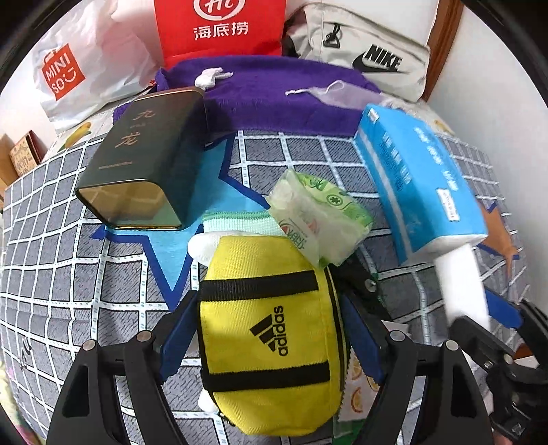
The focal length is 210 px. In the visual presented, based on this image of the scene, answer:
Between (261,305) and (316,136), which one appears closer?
(261,305)

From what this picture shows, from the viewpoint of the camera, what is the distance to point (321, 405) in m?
0.075

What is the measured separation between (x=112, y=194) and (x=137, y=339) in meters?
0.095

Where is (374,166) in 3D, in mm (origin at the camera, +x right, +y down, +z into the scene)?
(104, -70, 182)

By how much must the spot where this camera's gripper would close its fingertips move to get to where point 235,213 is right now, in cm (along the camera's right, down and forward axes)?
(-2.6, -5.2, 2.4)

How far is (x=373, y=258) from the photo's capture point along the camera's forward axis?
0.152m

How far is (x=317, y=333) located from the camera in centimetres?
9.1

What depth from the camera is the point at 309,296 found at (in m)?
0.098

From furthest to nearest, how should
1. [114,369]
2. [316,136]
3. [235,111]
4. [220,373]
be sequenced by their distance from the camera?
[316,136] → [235,111] → [220,373] → [114,369]

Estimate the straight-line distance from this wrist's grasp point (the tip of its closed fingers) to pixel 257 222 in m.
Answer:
0.047

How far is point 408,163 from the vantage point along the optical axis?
13.1 cm

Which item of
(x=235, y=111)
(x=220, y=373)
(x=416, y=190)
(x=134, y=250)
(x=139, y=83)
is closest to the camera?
(x=220, y=373)

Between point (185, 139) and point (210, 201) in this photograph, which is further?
point (210, 201)

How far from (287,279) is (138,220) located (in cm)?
12.3

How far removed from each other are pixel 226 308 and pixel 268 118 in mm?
187

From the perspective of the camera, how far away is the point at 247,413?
0.075 m

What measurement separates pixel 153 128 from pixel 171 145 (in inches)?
0.99

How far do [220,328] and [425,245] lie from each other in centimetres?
13.9

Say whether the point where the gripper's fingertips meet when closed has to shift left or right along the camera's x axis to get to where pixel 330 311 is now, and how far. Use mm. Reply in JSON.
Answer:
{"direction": "right", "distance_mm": 30}

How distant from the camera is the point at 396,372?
50 mm

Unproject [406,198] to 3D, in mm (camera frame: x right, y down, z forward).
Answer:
(106, -30, 137)

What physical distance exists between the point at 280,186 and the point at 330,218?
0.105ft

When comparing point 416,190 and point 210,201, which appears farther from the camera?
point 210,201

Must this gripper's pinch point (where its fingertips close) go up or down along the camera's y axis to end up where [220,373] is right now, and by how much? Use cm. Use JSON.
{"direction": "down", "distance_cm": 3.0}

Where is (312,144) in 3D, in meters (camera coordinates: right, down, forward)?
(0.045, -0.099, 0.205)

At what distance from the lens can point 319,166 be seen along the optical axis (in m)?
0.190

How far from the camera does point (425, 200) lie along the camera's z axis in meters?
0.117
